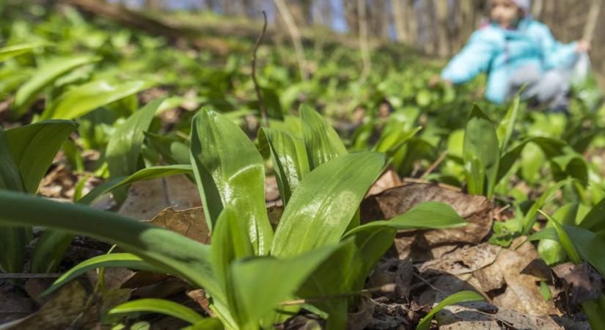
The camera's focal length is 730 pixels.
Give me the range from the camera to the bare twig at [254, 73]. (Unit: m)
about 0.735 metres

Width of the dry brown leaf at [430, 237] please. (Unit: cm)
about 6.5 centimetres

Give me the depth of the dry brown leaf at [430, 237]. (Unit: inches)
about 24.9 inches

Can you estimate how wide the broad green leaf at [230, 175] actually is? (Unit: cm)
about 5.2 centimetres

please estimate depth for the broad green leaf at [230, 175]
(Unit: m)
about 0.552 metres

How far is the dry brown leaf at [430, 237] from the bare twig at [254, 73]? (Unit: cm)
about 24.4 centimetres

